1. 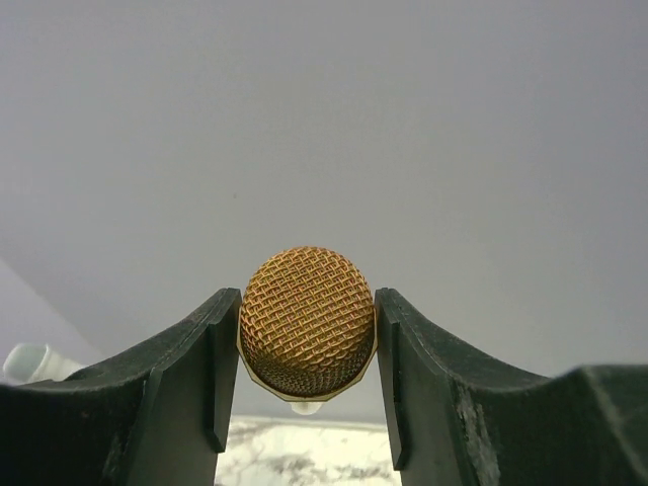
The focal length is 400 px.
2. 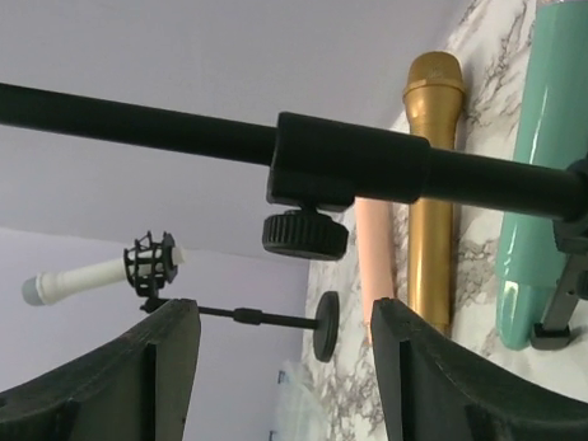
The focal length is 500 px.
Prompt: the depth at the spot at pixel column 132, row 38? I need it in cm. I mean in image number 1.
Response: 42.4 centimeters

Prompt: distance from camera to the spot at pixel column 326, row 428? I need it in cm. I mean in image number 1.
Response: 75.9 centimeters

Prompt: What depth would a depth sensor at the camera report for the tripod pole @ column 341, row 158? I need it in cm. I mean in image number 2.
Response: 12.6 centimeters

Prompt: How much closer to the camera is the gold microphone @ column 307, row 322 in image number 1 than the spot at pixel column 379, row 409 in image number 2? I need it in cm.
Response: 34.3 centimeters

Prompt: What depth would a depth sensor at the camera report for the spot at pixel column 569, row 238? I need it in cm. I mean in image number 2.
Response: 14.2 centimeters

